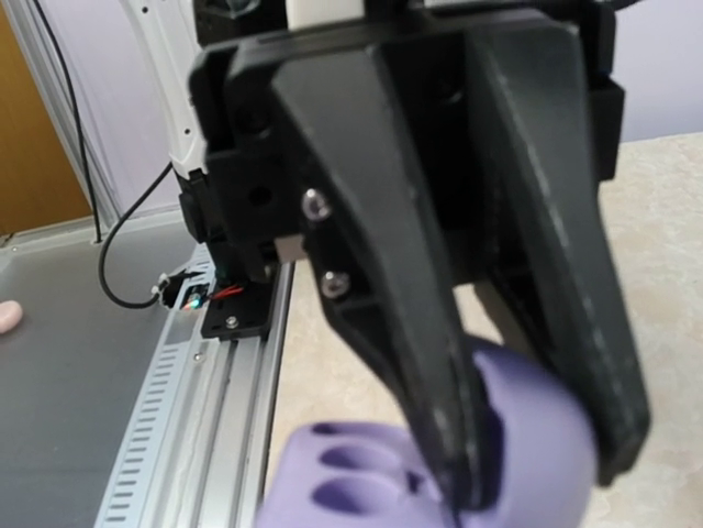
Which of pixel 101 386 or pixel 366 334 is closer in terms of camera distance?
pixel 366 334

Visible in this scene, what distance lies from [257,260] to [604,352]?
0.092 meters

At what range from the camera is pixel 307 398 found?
17.79 inches

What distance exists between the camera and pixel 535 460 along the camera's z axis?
6.1cm

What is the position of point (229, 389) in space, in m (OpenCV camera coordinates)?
(-0.102, 0.109, 0.476)

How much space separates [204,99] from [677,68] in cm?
78.4

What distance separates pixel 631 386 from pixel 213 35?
233mm

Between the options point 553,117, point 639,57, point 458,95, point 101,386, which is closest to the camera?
point 553,117

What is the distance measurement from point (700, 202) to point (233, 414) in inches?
20.86

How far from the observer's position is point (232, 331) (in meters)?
0.527

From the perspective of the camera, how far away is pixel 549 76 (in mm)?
92

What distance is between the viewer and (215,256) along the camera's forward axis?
0.571 m

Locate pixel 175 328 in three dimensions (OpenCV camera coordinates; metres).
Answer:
(-0.176, 0.066, 0.562)

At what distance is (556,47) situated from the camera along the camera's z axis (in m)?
0.096

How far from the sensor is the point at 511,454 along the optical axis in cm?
6.1

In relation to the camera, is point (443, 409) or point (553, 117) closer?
point (443, 409)

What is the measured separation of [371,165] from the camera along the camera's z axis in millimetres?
86

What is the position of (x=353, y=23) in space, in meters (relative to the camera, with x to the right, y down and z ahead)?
(0.002, -0.053, 0.117)

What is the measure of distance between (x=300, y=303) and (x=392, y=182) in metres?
0.480

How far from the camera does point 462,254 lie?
13.3 centimetres

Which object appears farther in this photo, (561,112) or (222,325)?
(222,325)

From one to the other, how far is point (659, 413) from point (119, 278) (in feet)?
1.971

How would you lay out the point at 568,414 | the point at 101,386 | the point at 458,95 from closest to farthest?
1. the point at 568,414
2. the point at 458,95
3. the point at 101,386
